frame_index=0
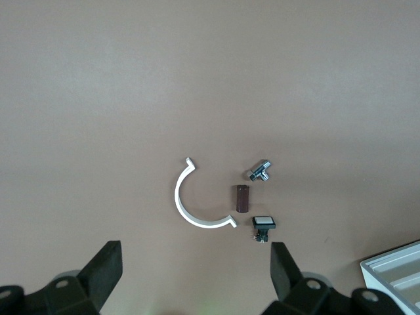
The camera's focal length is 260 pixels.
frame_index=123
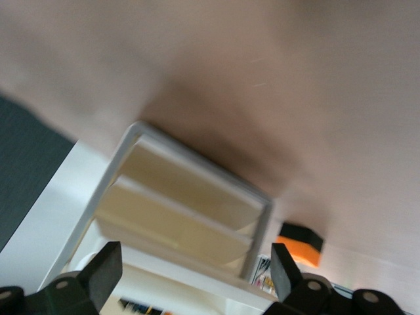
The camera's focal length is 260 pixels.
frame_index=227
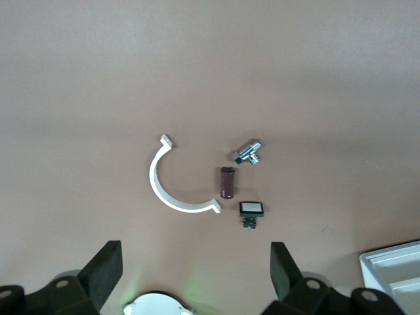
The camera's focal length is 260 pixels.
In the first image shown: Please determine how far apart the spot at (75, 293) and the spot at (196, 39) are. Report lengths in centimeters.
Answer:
54.2
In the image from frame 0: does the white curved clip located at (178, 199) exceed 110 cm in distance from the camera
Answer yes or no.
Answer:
No
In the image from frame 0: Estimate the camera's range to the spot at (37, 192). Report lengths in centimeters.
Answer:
59.8
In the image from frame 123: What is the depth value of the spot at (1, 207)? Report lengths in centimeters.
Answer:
218.8
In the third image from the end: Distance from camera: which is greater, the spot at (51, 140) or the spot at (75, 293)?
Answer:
spot at (51, 140)
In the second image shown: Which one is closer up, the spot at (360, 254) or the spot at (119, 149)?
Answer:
spot at (119, 149)
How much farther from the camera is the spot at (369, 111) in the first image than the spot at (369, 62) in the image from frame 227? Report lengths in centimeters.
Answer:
15.2
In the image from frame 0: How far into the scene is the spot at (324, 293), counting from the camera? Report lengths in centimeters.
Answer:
10.0
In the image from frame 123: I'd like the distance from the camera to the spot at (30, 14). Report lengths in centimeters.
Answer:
25.8
